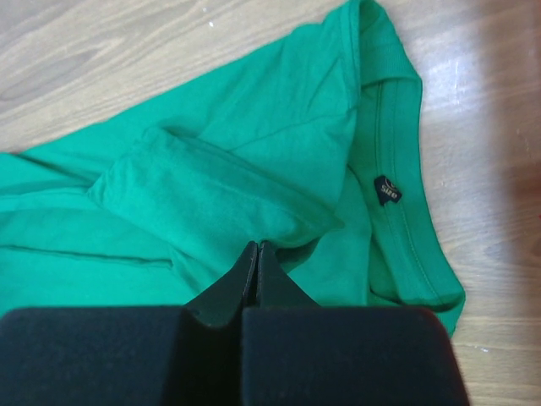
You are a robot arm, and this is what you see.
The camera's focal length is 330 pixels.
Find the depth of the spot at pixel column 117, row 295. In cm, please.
34.2 centimeters
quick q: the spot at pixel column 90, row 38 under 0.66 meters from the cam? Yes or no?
yes
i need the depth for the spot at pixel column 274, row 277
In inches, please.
3.9 inches
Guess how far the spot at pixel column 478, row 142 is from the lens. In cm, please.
19.0 centimeters
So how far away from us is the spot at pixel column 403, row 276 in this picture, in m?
0.216 meters
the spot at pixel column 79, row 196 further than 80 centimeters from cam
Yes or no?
no
